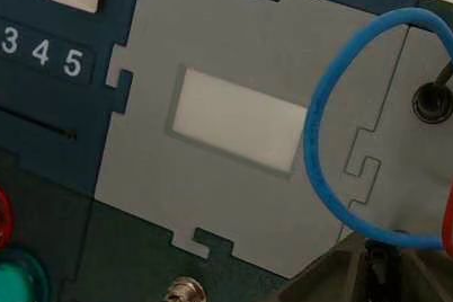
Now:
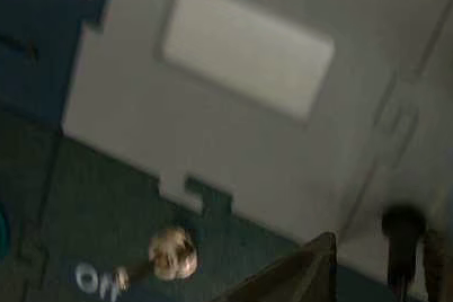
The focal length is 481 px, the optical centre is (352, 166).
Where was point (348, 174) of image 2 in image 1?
[328, 214]
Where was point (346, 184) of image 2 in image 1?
[327, 223]
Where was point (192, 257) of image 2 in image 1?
[201, 299]
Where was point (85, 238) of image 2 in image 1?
[112, 289]
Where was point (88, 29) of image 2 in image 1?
[114, 112]
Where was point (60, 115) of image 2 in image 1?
[93, 186]
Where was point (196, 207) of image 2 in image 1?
[203, 253]
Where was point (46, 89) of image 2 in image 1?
[82, 164]
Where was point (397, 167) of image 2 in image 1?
[368, 205]
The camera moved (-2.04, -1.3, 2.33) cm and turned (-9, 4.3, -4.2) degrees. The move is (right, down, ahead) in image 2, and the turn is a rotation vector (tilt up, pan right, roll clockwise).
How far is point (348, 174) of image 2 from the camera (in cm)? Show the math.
In image 1: (328, 214)
Lens distortion: small
With the camera's turn undone = (328, 214) rotated by (9, -4.3, 4.2) degrees = (291, 135)
Shift in x = 291 - 348 = -57 px
Pixels from centre = 291 - 352 = -61 px
Depth = (focal length * move right - pixels from centre * move ahead) / shift = (481 * (-2.04) - (-61) * 2.33) / (-57) = (-981.24 - (-142.13)) / (-57) = -839.11 / (-57) = 14.7 cm
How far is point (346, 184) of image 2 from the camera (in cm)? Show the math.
In image 1: (327, 223)
Lens distortion: small
With the camera's turn undone = (327, 223) rotated by (9, -4.3, 4.2) degrees = (289, 144)
Shift in x = 289 - 346 = -57 px
Pixels from centre = 289 - 352 = -63 px
Depth = (focal length * move right - pixels from centre * move ahead) / shift = (481 * (-2.04) - (-63) * 2.33) / (-57) = (-981.24 - (-146.79)) / (-57) = -834.45 / (-57) = 14.6 cm
